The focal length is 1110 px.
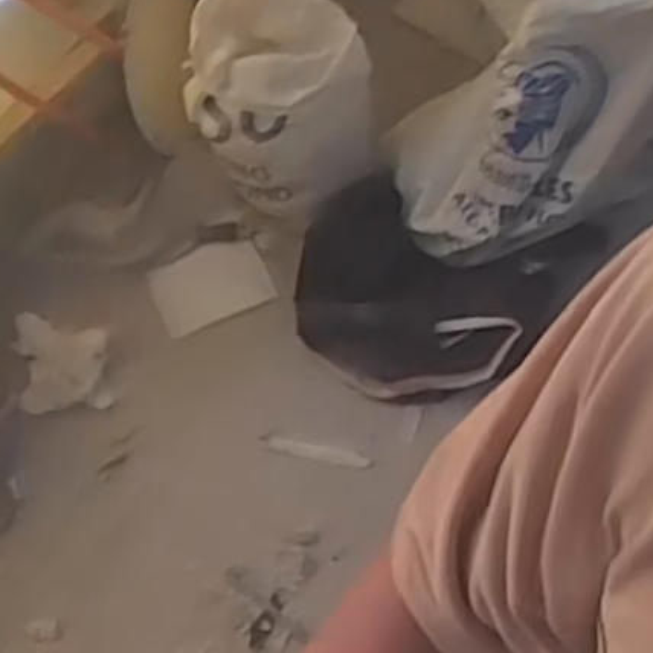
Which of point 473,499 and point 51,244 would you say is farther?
point 51,244

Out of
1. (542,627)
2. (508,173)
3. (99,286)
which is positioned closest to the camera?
(542,627)

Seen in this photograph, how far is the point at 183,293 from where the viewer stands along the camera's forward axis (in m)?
1.67

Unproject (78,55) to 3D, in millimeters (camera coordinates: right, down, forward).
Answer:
(-340, -371, 1532)

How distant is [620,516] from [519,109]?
1.14m

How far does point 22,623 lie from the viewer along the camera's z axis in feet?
5.13

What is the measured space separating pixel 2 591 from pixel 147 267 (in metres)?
0.52

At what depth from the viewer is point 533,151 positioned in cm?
145.9

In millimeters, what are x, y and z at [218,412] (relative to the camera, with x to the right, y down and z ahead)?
(-158, 127, 1629)

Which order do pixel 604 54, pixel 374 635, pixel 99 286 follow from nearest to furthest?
pixel 374 635 → pixel 604 54 → pixel 99 286

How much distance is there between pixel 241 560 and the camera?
158.0cm

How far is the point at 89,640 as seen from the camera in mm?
1564

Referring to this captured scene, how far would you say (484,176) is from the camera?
1511mm

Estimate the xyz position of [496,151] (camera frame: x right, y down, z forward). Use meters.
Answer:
(0.226, -0.232, 1.481)

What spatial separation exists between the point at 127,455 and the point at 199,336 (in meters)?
0.20

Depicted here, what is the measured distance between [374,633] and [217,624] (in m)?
1.09

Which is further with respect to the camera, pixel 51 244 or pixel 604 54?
pixel 51 244

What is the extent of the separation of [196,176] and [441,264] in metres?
0.40

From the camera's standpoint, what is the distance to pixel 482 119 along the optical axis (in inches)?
59.97

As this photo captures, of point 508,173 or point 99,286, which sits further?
point 99,286

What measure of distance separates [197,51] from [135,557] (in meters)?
0.71

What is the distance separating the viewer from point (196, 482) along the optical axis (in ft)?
5.25

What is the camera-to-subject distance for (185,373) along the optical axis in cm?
165.0
